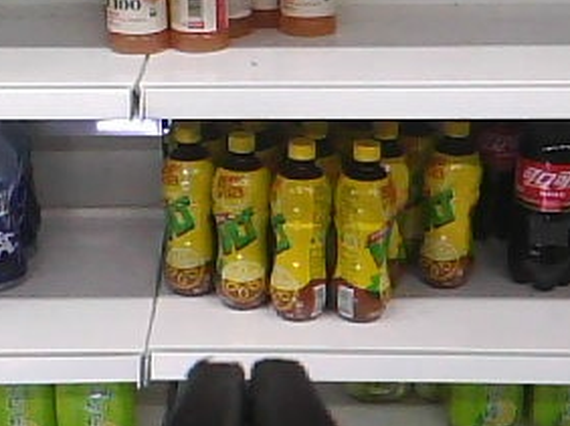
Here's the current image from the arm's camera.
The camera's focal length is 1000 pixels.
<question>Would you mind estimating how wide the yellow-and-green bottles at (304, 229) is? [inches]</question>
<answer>2.3 inches.</answer>
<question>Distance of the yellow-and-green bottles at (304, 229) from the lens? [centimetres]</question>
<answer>107.0 centimetres.</answer>
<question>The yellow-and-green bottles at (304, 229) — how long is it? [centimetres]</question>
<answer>20.6 centimetres.</answer>
